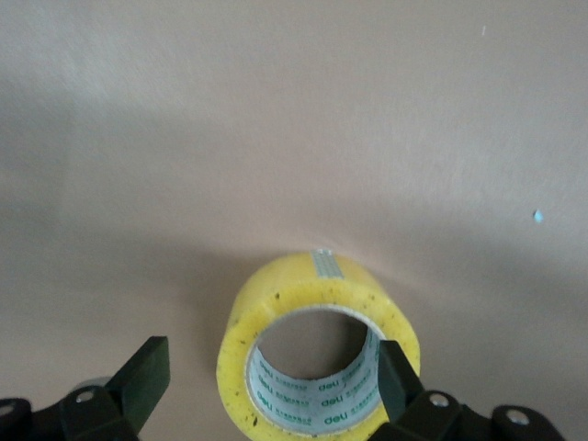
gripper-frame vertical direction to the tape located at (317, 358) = down
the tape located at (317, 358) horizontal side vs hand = right
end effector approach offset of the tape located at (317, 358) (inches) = 2.7
